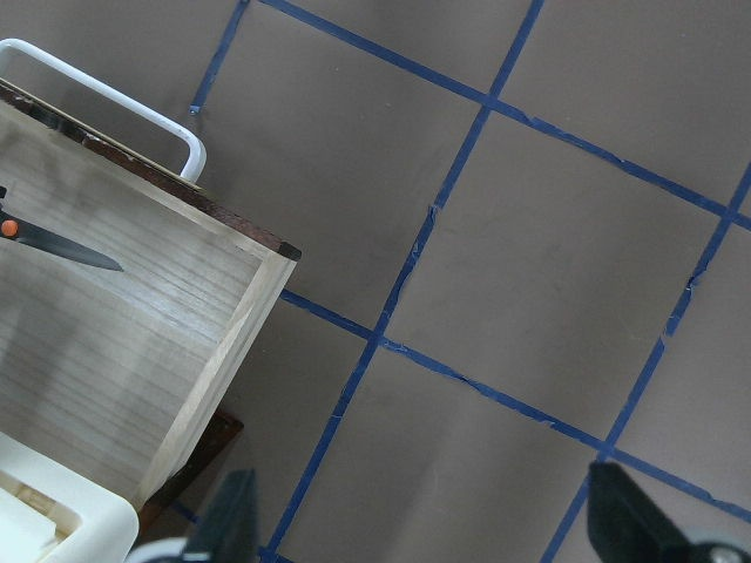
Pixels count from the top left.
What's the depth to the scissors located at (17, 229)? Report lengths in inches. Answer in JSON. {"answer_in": 13.3}
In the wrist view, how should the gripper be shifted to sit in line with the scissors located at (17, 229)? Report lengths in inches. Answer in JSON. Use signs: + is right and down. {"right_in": -9.4, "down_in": -2.9}
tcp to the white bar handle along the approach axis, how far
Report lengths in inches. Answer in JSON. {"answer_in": 8.6}
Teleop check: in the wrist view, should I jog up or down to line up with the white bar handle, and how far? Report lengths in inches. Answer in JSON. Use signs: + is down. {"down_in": -4.8}
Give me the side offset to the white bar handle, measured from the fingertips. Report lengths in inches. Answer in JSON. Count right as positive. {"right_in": -5.3}
